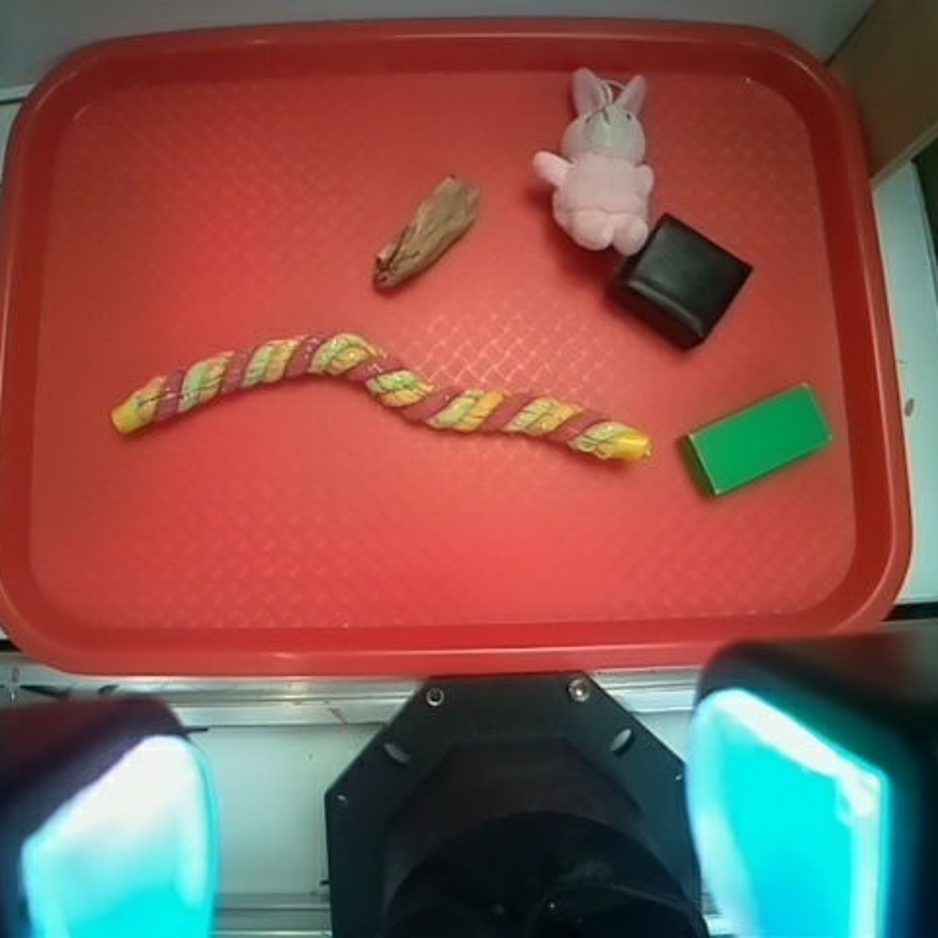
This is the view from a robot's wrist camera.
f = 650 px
**Question:** For a 2 centimeters opening, is the green block narrow enough? Reply YES or NO.
**Answer:** NO.

**Question:** In this picture, how far from the camera is the tray, in cm?
**Answer:** 29.9 centimeters.

**Question:** camera to the green block distance pls
I need it in cm.
**Answer:** 29.0 centimeters.

